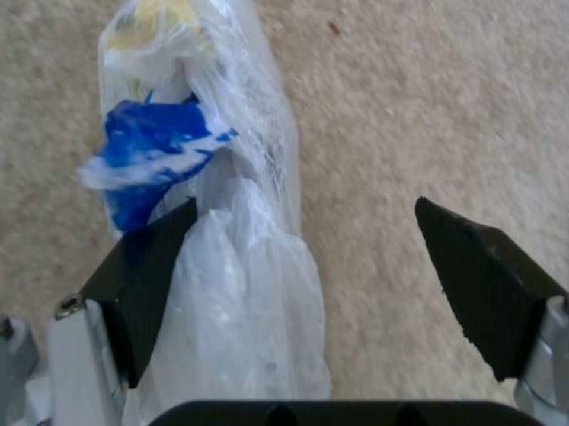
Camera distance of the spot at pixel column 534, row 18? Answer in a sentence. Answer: Relative to the camera, the spot at pixel column 534, row 18 sits at a depth of 281 millimeters.
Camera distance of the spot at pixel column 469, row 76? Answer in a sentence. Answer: Relative to the camera, the spot at pixel column 469, row 76 sits at a depth of 231 millimeters.
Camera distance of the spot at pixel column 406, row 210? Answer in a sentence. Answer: Relative to the camera, the spot at pixel column 406, row 210 sits at a depth of 179 millimeters.
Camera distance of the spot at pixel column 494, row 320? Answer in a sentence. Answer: Relative to the camera, the spot at pixel column 494, row 320 sits at a depth of 86 millimeters.
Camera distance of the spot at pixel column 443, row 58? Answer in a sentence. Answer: Relative to the camera, the spot at pixel column 443, row 58 sits at a depth of 227 millimeters.
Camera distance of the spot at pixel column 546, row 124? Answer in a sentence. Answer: Relative to the camera, the spot at pixel column 546, row 124 sits at a depth of 245 millimeters.
